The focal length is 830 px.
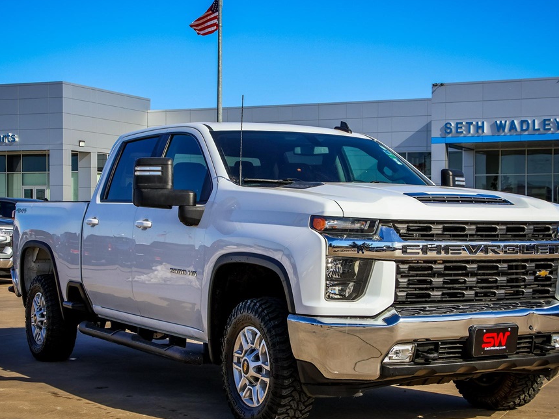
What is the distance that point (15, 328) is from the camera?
10.4m

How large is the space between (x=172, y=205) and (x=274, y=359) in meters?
1.48

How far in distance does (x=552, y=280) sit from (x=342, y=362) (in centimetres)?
161

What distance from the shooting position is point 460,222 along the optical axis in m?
4.88

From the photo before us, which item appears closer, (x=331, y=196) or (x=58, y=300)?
(x=331, y=196)

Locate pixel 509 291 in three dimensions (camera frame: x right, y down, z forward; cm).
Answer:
(142, 50, 508)

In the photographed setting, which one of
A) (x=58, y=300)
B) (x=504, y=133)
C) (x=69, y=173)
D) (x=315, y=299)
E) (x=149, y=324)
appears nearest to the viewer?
(x=315, y=299)

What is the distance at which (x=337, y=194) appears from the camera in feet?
16.4

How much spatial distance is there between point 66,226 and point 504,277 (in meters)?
4.20

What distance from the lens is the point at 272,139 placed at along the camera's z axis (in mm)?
6325

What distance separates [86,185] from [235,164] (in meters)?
44.0

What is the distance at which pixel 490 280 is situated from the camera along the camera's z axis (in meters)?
4.99

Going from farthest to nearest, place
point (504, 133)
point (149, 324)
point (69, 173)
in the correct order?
point (69, 173)
point (504, 133)
point (149, 324)

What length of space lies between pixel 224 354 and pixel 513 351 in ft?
6.00

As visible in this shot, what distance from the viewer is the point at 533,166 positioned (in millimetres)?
43123

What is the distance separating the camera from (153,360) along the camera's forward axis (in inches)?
322

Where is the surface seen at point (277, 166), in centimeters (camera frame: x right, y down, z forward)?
(-1, -31, 606)

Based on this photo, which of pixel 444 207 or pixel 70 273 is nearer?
pixel 444 207

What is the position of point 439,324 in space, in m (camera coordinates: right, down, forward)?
(0.90, 0.65, 4.64)

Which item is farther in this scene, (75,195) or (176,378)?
(75,195)

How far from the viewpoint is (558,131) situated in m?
38.1

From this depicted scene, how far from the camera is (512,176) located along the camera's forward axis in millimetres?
43690

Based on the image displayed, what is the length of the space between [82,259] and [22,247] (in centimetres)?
144
